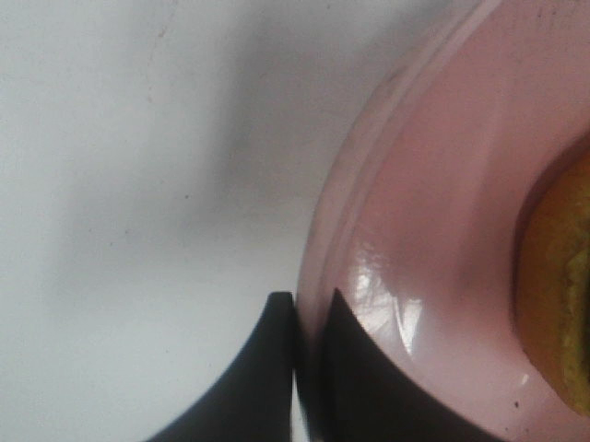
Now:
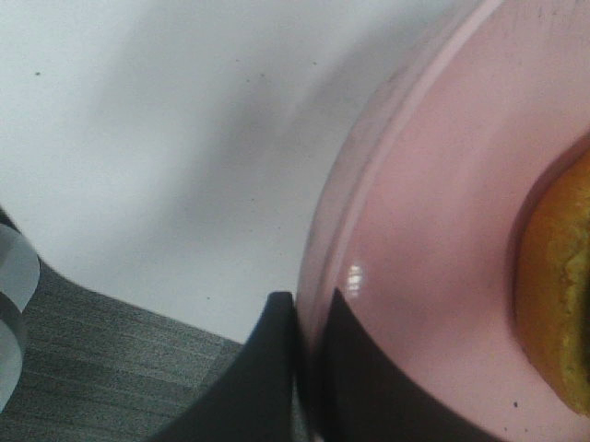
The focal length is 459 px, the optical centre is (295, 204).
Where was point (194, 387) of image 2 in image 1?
hidden
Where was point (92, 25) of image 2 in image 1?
out of view
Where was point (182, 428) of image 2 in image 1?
on the gripper
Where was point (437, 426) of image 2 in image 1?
on the gripper
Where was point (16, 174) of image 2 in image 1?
out of view
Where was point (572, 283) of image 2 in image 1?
moved
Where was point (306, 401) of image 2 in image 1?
on the gripper
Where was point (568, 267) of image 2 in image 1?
moved
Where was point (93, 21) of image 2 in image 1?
out of view
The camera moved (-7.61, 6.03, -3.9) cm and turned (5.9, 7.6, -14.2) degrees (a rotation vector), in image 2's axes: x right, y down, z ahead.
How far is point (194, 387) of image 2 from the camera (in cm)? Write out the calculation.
Match in image 1: hidden, so can't triangulate
Depth by eye ≈ 106.3 cm
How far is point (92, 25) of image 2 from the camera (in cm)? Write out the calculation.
Match in image 1: out of view, so can't triangulate
Depth by eye ≈ 15.7 cm
